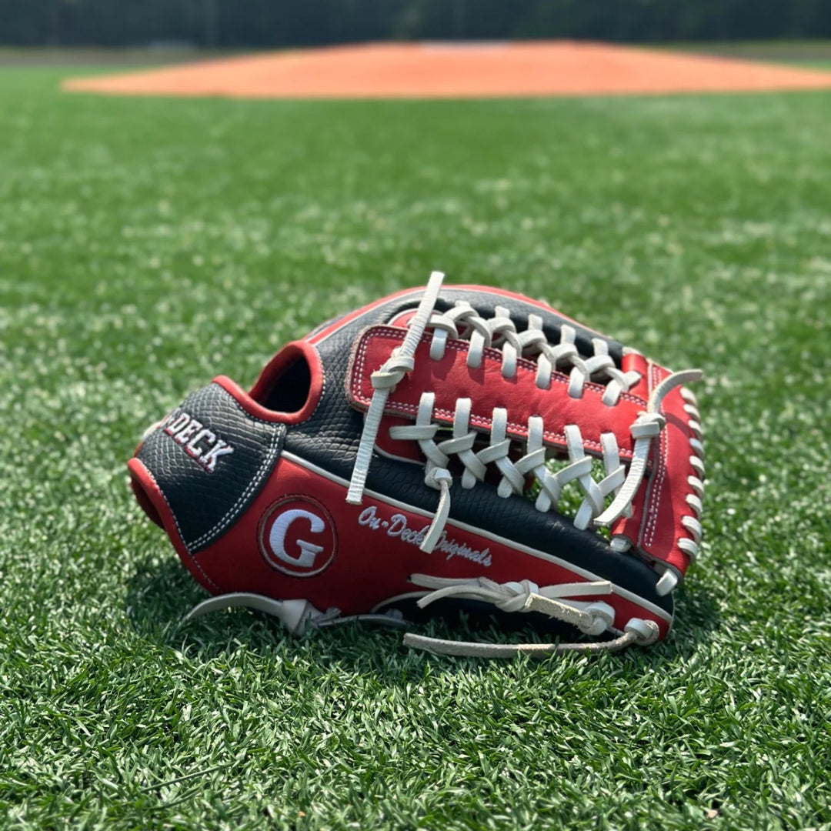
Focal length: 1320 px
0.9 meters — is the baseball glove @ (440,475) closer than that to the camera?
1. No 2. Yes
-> 2.
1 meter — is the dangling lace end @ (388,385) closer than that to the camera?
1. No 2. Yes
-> 2.
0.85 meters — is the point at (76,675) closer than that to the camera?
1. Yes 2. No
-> 1.
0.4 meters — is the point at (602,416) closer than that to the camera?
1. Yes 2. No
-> 2.
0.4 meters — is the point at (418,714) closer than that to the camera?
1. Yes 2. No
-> 2.
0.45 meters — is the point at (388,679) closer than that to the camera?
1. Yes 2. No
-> 2.
